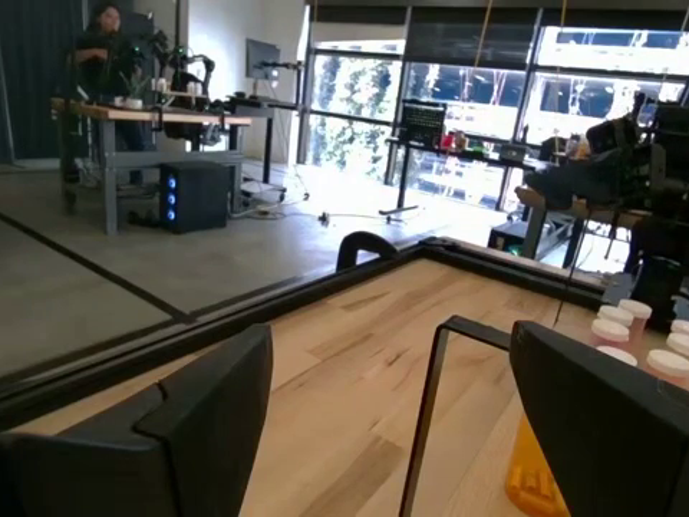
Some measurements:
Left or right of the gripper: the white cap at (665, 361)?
Right.
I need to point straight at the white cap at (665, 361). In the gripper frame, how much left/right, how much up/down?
Right by 21.2 cm and down by 12.1 cm.
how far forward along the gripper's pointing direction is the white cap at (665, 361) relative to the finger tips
18.6 cm.
